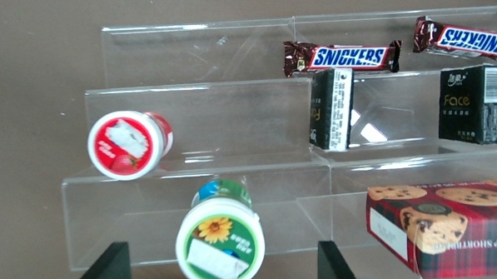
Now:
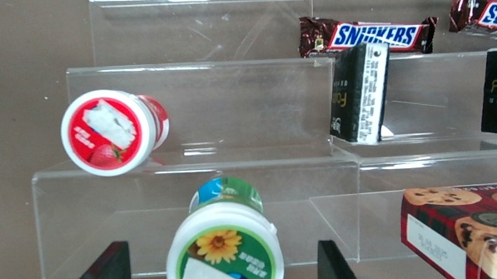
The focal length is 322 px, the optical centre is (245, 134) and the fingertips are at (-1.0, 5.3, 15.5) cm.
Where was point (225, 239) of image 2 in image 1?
[220, 224]
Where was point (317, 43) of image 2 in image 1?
[299, 64]
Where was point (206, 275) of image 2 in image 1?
[205, 252]
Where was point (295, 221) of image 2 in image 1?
[278, 215]
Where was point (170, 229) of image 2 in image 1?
[176, 223]
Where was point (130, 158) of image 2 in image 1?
[143, 165]
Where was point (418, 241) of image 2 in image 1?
[377, 230]
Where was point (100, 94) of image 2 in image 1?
[119, 114]
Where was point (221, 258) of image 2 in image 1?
[217, 239]
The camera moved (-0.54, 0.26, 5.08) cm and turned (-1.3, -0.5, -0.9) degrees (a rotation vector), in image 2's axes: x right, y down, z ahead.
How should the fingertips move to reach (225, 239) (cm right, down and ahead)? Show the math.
Match in image 1: (220, 224)
Lens distortion: small
Without the rotation = (220, 224) rotated by (1.3, 0.5, 0.9) degrees = (222, 216)
Parallax in y = 216 - 239 = -23 px
Pixels from centre = 216 - 134 = 82 px
Depth = (focal length * move down - pixels from centre * move ahead) / parallax = (322 * 0.26 - 82 * 5.08) / (-23) = (83.72 - 416.56) / (-23) = -332.84 / (-23) = 14.5 cm
Right of the camera = (x - centre x) * depth / focal length = (225 - 245) * 14.5 / 322 = -0.9 cm
Down from the camera = (y - centre y) * depth / focal length = (239 - 134) * 14.5 / 322 = 4.7 cm
From the fingertips = (right, down, depth) - fingertips = (-0.9, 4.7, 14.5) - (-1.0, 5.3, 15.5) = (0.1, -0.6, -1.0) cm
Is that point where the fingertips would close? yes
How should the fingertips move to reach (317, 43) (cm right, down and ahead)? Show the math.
Match in image 1: (299, 64)
Lens distortion: small
Without the rotation = (299, 64) rotated by (1.3, 0.5, 0.9) degrees = (303, 57)
Parallax in x = 303 - 317 = -14 px
Pixels from centre = 303 - 245 = 58 px
Depth = (focal length * move right - pixels from centre * move ahead) / parallax = (322 * (-0.54) - 58 * 5.08) / (-14) = (-173.88 - 294.64) / (-14) = -468.52 / (-14) = 33.5 cm
Right of the camera = (x - centre x) * depth / focal length = (317 - 245) * 33.5 / 322 = 7.5 cm
Down from the camera = (y - centre y) * depth / focal length = (43 - 134) * 33.5 / 322 = -9.5 cm
From the fingertips = (right, down, depth) - fingertips = (7.5, -9.5, 33.5) - (-1.0, 5.3, 15.5) = (8.5, -14.8, 18.0) cm
Is that point where the fingertips would close? no
